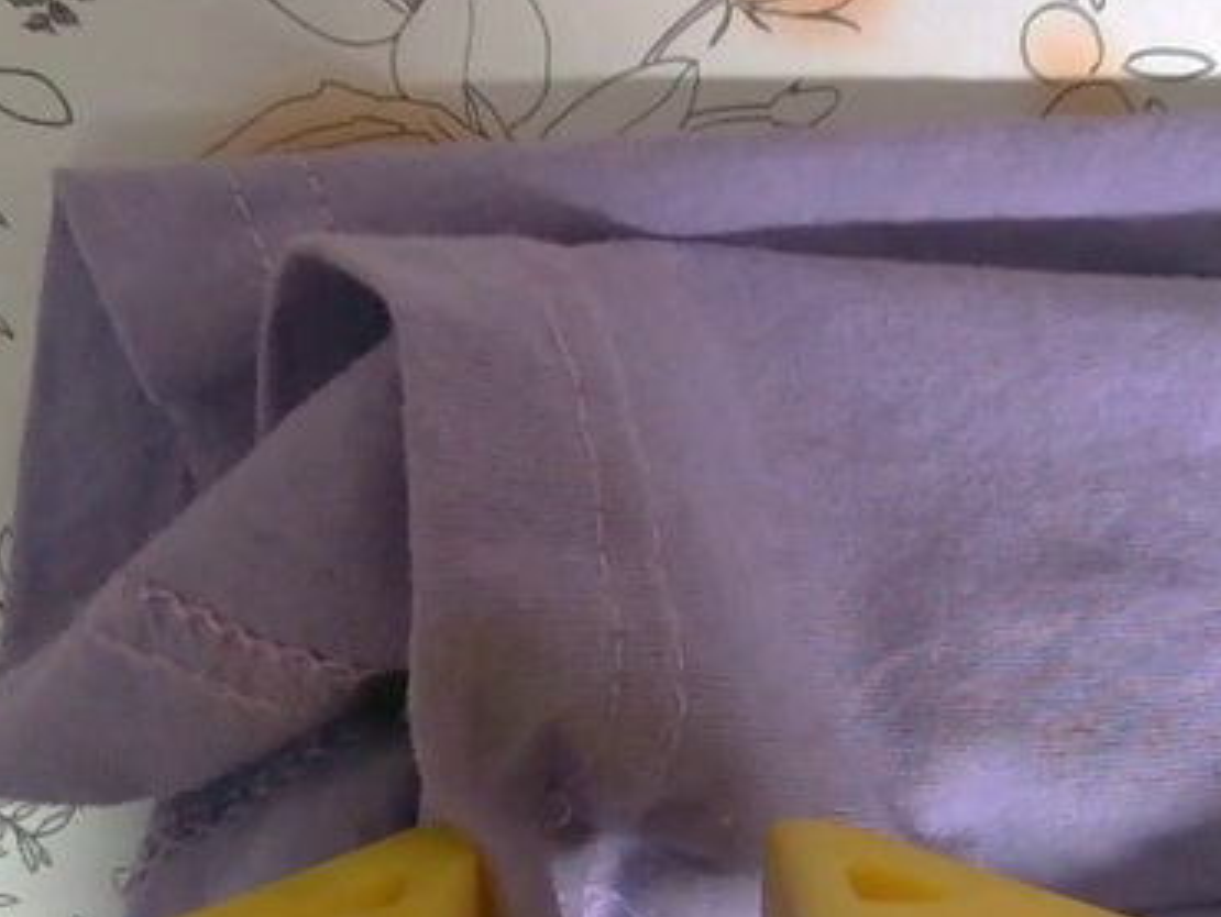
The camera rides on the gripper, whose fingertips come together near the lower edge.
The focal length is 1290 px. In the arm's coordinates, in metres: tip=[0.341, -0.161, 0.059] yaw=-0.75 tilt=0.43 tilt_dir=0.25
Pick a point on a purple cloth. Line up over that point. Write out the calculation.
Purple cloth: pixel (1130, 519)
Going straight down, the gripper lands at: (624, 862)
Error right in the image ≈ 0.052 m
Error up in the image ≈ 0.020 m
Image right, in the arm's axes = (cos(yaw), sin(yaw)) = (cos(-0.75), sin(-0.75)) = (0.732, -0.682)
Image up, in the arm's axes = (-sin(yaw), cos(yaw)) = (0.682, 0.732)
Move = error right × image right + error up × image up = 0.052 × (0.732, -0.682) + 0.020 × (0.682, 0.732) = (0.052, -0.021) m
New position = tip + move = (0.341, -0.161) + (0.052, -0.021) = (0.393, -0.182) m
Distance to move = √(0.052² + (-0.021)²) = 0.056 m
Lined up before moving (within 0.02 m)? 0.056 ≥ 0.02, so no
